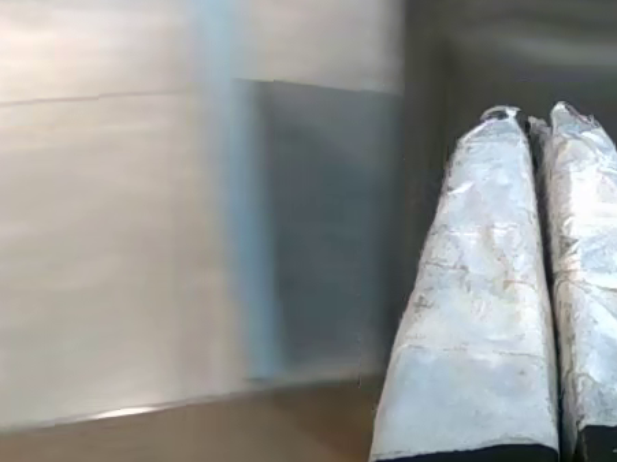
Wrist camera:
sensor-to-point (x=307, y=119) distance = 1.47m
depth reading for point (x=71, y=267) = 1.26m
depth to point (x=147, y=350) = 1.16m
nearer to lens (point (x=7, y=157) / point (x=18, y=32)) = Point (x=7, y=157)
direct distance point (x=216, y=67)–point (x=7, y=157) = 0.75m
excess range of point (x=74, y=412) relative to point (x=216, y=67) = 0.32m
